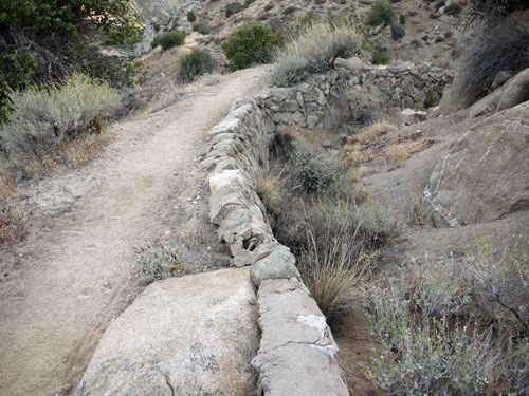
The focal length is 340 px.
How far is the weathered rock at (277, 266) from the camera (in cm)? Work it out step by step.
Edge pixels: (250, 272), (296, 261)
Actual span ≈ 36.6 cm
Span in pixels = √((296 - 250)² + (272 - 261)²) = 47 px
Depth = focal length · actual span / span in pixels = 340 · 36.6 / 47 = 264.8 cm
